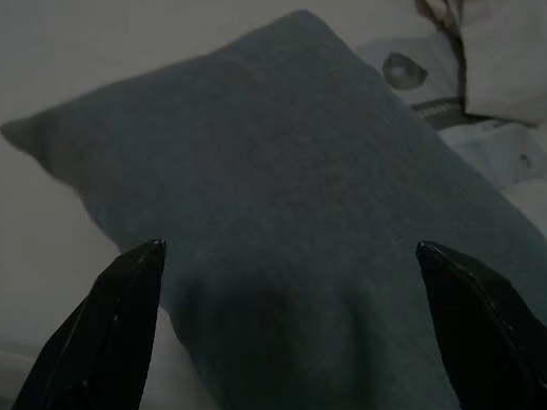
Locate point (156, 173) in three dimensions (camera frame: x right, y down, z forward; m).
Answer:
(-0.067, -0.018, 0.243)

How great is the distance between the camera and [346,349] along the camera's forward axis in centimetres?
21.3

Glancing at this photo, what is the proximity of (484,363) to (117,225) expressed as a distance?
8.11 inches

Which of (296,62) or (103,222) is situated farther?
(296,62)

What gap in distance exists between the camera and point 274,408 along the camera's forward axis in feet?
0.674

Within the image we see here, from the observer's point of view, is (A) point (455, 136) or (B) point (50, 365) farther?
(A) point (455, 136)

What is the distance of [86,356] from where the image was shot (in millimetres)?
71

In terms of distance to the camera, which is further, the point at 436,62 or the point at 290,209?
the point at 436,62

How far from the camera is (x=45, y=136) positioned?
0.263m

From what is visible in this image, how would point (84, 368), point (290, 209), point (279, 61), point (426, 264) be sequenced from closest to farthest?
point (84, 368) < point (426, 264) < point (290, 209) < point (279, 61)

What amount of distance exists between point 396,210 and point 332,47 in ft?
0.541

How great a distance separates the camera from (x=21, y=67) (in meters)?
0.415

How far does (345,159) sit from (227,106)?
0.081m

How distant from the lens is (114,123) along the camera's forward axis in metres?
0.259

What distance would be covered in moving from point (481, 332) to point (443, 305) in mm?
19

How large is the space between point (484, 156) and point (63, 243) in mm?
403

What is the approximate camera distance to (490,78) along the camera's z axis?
17.76 inches

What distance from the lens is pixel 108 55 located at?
43.3 cm

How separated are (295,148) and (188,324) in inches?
4.65

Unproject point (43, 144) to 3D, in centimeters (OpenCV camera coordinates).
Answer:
(-14.6, -3.8, 26.6)

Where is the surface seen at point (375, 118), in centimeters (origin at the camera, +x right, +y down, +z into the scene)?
(7.0, -6.0, 29.8)

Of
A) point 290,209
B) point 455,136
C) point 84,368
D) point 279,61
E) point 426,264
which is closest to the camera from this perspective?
point 84,368

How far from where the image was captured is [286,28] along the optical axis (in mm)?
362
